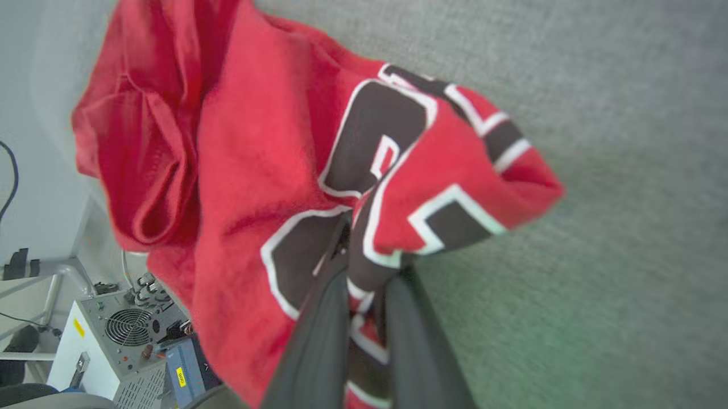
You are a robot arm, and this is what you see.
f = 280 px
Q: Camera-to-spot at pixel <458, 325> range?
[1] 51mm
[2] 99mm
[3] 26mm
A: 2
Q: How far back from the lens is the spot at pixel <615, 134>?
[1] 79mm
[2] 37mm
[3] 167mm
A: 1
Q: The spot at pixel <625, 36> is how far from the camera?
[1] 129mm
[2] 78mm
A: 2
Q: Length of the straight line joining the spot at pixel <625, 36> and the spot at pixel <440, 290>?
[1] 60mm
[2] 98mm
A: 2
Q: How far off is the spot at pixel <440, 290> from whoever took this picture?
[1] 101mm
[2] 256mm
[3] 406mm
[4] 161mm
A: 1
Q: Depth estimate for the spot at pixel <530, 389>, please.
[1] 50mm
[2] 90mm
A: 2
